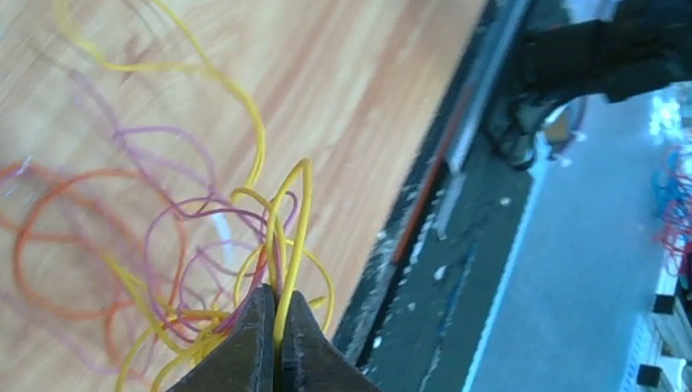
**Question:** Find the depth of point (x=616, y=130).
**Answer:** about 29 inches

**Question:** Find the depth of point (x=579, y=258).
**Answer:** about 25 inches

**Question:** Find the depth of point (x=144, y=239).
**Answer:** about 10 inches

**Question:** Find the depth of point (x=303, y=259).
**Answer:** about 14 inches

